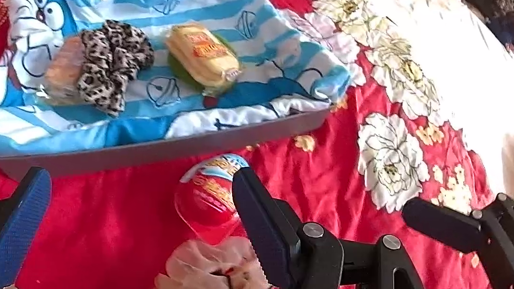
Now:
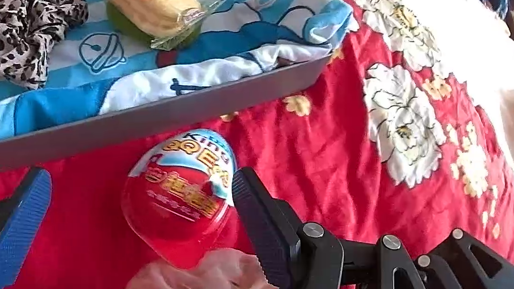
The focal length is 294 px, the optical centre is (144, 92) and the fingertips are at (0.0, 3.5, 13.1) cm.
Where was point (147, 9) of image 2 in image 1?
[201, 66]
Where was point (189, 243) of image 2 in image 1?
[217, 228]
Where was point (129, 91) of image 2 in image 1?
[186, 124]
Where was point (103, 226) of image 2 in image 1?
[158, 215]
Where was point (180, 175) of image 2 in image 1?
[216, 181]
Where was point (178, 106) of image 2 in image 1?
[217, 137]
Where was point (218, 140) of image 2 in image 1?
[242, 162]
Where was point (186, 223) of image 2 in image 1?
[217, 213]
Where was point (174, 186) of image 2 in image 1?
[211, 188]
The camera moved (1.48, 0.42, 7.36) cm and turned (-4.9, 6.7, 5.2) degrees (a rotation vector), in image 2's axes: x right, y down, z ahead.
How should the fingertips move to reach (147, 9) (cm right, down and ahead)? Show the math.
Same point in image 1: (201, 66)
Lens distortion: too large to triangulate
Depth ≈ 17.4 cm
Right of the camera ≈ 0.1 cm
Down from the camera ≈ -5.1 cm
Offset = (right, down, depth) - fingertips = (0.1, -5.1, 17.4) - (0.0, 3.5, 13.1) = (0.1, -8.6, 4.3) cm
Between the fingers? no
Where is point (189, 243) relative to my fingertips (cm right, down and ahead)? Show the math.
Same point in image 1: (217, 228)
Lens distortion: noticeable, but triangulation still works here
Without the rotation = (217, 228) rotated by (4.9, -6.7, -5.2) degrees = (190, 191)
Shift in y = 191 - 243 = -52 px
Pixels from centre = 191 - 92 = 99 px
Depth = (focal length × move down - pixels from centre × move ahead) / shift = (294 × 0.42 - 99 × 7.36) / (-52) = (123.48 - 728.64) / (-52) = -605.16 / (-52) = 11.6 cm
Right of the camera ≈ 2.0 cm
Down from the camera ≈ 6.6 cm
Offset = (right, down, depth) - fingertips = (2.0, 6.6, 11.6) - (0.0, 3.5, 13.1) = (2.0, 3.1, -1.5) cm
Between the fingers? no
